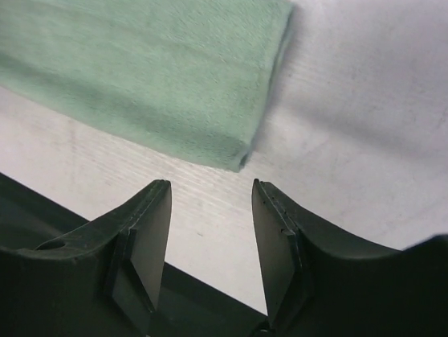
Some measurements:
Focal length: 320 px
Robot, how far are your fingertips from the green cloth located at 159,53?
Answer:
4.8 inches
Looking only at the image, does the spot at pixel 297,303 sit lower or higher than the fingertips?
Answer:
lower
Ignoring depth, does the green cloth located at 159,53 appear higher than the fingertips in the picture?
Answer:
yes
